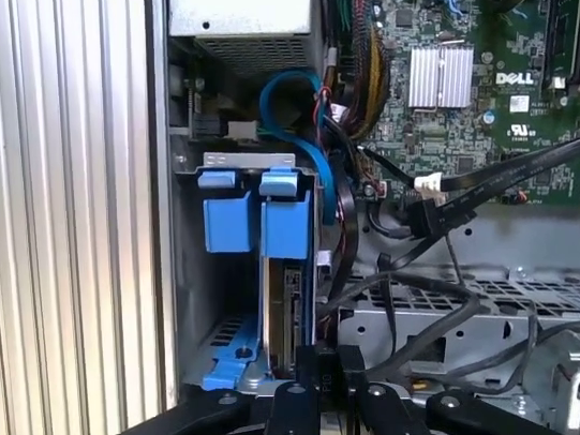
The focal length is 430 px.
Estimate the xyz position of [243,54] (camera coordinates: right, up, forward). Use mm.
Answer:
(-23, 82, 216)

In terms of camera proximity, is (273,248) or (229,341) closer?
(273,248)

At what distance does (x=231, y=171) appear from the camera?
0.667 ft

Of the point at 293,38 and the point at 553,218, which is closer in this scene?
the point at 293,38

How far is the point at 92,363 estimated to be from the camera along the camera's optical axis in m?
0.394

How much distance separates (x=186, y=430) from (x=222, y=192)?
129 millimetres

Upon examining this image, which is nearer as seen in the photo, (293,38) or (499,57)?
(293,38)

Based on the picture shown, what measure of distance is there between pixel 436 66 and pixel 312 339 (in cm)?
21.5

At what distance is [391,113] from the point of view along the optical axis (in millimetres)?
321

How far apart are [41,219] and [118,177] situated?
0.085 metres

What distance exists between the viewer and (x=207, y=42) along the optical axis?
195 mm

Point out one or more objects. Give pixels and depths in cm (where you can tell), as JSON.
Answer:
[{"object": "blue wire", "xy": [293, 93]}, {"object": "disk", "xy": [293, 314], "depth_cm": 20.5}, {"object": "connector", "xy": [427, 212]}]

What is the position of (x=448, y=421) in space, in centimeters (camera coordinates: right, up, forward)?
(3.6, -4.7, 9.5)

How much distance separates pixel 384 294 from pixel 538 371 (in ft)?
0.321

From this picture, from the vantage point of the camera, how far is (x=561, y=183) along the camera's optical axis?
31.6cm

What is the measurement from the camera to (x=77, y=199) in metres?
0.377

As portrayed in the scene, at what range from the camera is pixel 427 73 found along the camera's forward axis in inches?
12.12

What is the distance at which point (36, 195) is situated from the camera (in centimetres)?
38.0
